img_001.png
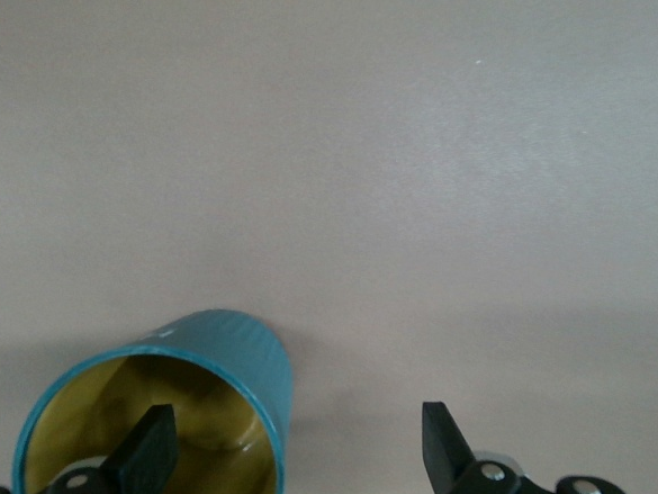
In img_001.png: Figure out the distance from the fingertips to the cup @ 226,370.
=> 3 centimeters
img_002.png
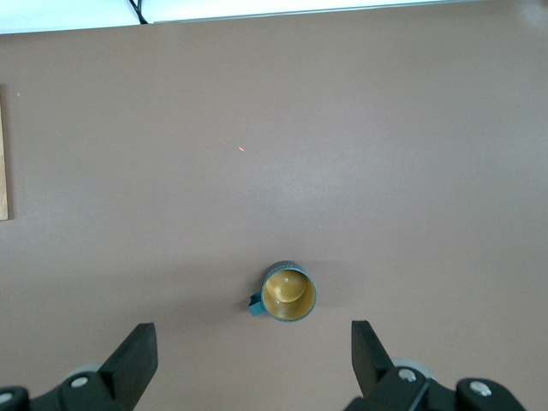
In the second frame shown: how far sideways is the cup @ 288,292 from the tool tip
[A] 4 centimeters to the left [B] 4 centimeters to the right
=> B
